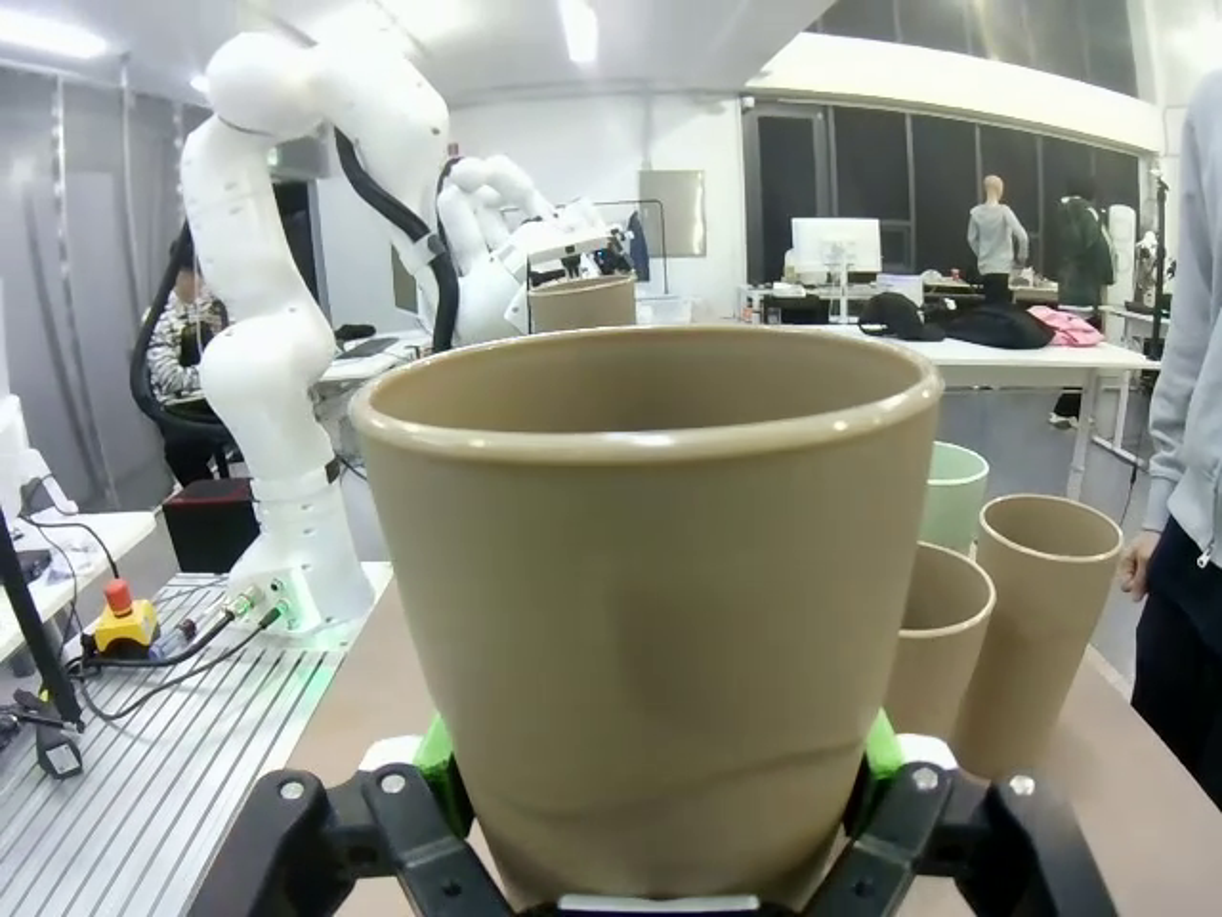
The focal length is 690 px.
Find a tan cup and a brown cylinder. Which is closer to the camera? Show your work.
Tan cup: at (652, 587), depth: about 6.5 cm
Brown cylinder: at (600, 300), depth: about 51.3 cm
Compare the depths: 6.5 < 51.3
Answer: tan cup
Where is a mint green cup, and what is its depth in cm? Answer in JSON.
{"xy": [957, 488], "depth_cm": 38.9}
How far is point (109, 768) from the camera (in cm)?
56.0
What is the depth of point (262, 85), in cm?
56.6
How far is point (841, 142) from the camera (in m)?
5.854
